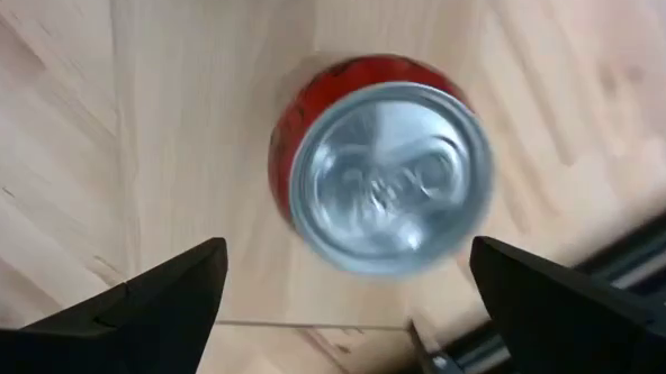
Quick one: the spot at pixel (272, 87) or the spot at pixel (485, 54), which is farther out from the camera? Reply in plain English.
It's the spot at pixel (485, 54).
What distance is the spot at pixel (80, 73) from the camera at? Reply in plain English.
The camera is 22.9 centimetres from the spot at pixel (80, 73).
Say the depth of the spot at pixel (538, 292). Reply in plain English.
That's 8.0 centimetres.
i need the depth for the spot at pixel (605, 66)
Reply in plain English.
26.5 centimetres or so.
